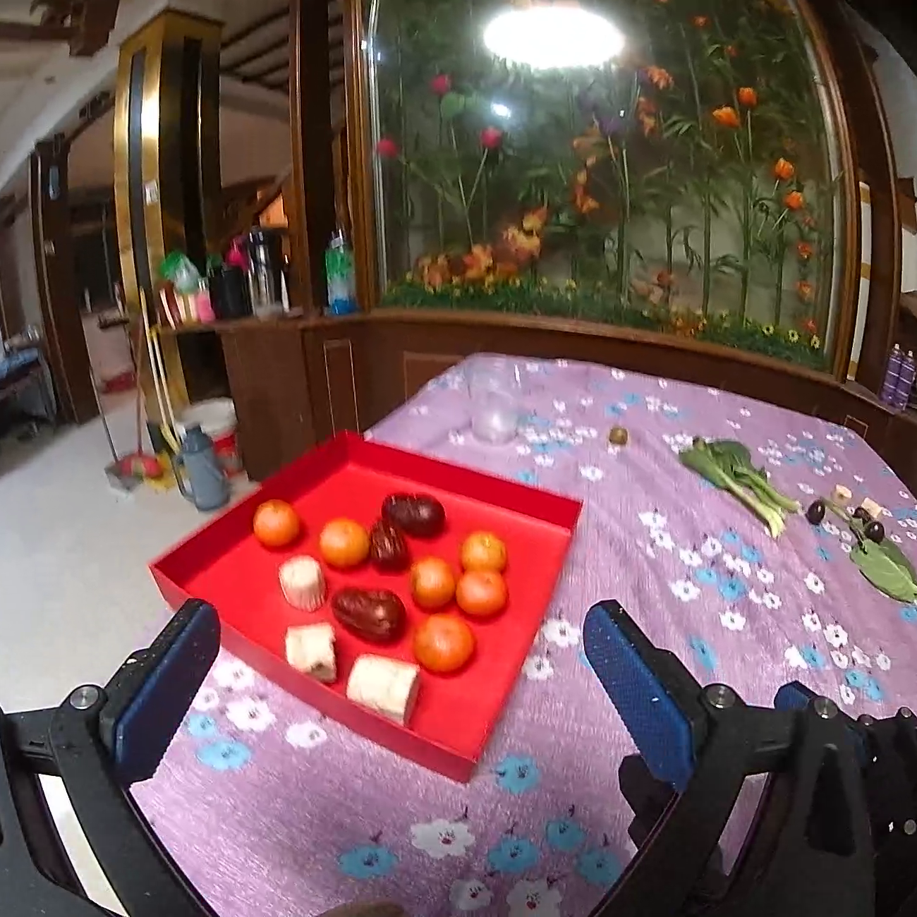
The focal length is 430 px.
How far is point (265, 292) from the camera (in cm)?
168.4
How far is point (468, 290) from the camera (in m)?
1.390
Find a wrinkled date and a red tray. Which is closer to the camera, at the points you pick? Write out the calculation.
Wrinkled date: at (370, 612), depth ≈ 24.5 cm
Red tray: at (347, 475), depth ≈ 41.5 cm
Comparison: 24.5 < 41.5
Closer: wrinkled date
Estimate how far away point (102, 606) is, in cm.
124.4
